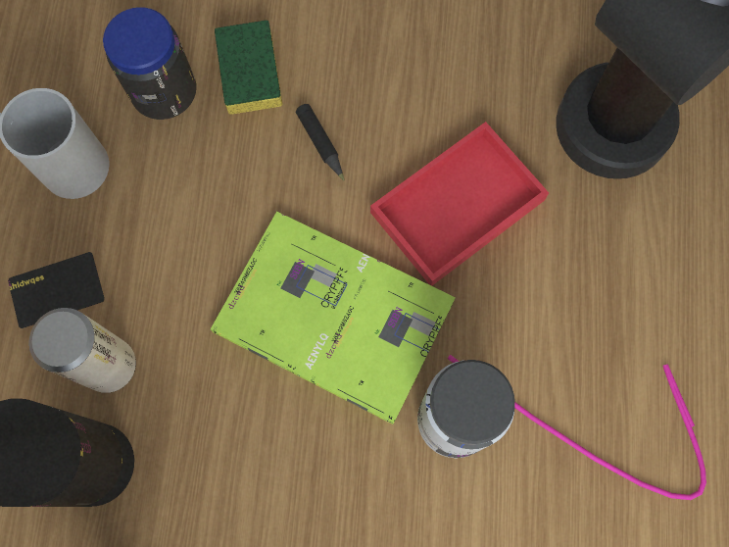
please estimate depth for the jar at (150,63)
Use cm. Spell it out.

seventy-seven centimetres

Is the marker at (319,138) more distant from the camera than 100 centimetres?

no

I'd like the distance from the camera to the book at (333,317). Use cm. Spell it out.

eighty centimetres

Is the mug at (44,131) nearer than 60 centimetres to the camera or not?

no

